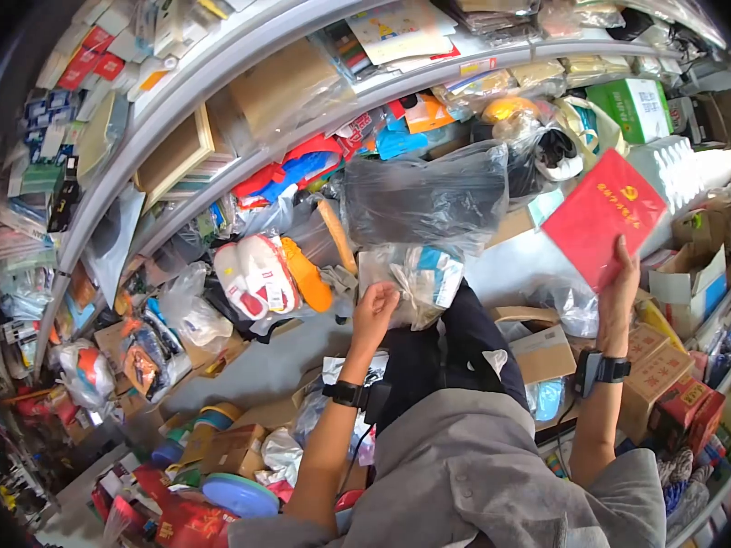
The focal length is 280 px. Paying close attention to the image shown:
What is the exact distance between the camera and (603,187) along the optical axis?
30.4 cm

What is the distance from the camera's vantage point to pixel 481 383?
44.3 centimetres

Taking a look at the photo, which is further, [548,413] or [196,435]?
[196,435]

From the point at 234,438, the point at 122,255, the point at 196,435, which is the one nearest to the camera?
the point at 122,255

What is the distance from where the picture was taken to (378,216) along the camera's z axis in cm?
80.4

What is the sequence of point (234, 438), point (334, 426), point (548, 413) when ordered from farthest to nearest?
1. point (234, 438)
2. point (548, 413)
3. point (334, 426)

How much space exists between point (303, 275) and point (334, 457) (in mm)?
568

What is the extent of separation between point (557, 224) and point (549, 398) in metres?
0.668

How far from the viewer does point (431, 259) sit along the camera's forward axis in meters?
0.791

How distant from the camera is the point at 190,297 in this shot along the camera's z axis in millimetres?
749

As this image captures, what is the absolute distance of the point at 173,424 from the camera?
144.3 cm

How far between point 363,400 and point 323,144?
584 mm

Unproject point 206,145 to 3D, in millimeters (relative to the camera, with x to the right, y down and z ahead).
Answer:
(-267, -218, 382)

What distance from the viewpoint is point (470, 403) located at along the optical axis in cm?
37.7

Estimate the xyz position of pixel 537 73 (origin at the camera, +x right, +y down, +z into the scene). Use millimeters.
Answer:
(494, -593, 544)

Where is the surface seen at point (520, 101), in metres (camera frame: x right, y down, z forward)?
(0.453, -0.514, 0.622)

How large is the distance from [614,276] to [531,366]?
0.458 metres

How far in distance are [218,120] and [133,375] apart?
0.886 meters

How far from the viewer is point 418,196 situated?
0.728 meters

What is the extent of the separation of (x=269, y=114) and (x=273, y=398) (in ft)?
4.731

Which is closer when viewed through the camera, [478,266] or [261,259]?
[261,259]

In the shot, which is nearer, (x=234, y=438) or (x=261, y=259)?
(x=261, y=259)

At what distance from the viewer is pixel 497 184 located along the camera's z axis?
61.2cm
